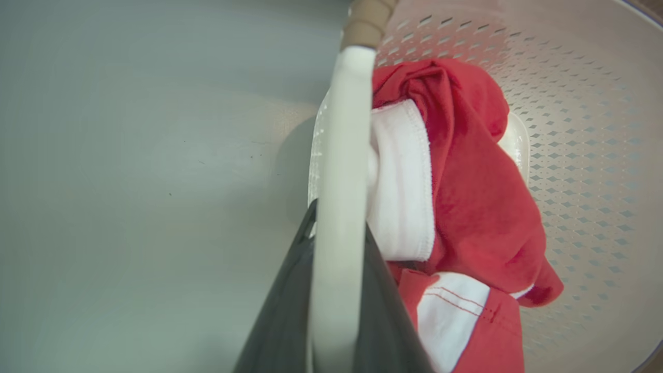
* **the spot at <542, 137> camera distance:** 24 centimeters
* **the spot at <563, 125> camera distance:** 22 centimeters
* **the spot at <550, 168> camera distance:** 24 centimeters
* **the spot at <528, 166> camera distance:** 26 centimeters
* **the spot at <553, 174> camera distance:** 24 centimeters
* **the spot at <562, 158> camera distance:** 23 centimeters
